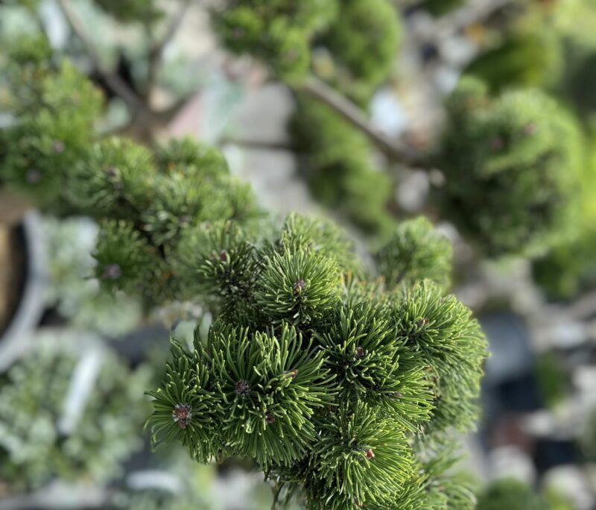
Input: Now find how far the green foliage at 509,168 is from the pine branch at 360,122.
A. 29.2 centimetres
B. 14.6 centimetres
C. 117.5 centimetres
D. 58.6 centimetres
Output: B.
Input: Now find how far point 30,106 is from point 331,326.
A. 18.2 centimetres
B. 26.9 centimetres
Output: B.
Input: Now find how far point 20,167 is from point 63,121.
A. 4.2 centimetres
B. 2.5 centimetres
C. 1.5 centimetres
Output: A.
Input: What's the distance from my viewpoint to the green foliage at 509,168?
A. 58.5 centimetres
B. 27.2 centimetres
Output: A.
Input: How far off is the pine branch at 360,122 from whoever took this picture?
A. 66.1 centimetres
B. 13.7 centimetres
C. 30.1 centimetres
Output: A.
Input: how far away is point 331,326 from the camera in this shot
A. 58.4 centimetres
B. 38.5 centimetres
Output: B.
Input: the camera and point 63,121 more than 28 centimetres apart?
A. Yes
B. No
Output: A.
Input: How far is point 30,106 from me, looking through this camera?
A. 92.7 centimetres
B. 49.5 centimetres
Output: B.
